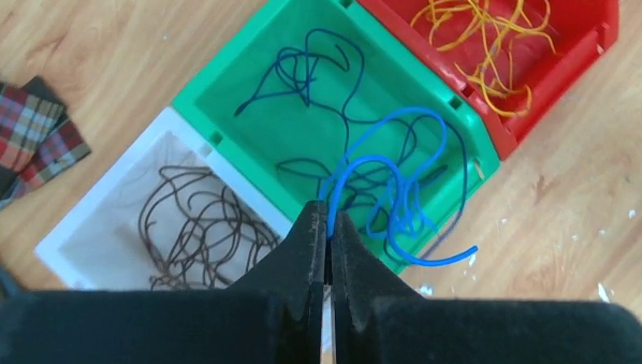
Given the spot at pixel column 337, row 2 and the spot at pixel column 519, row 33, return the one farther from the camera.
the spot at pixel column 519, row 33
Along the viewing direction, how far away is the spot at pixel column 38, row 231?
roughly 0.361m
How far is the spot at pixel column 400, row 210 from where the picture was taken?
roughly 0.323m
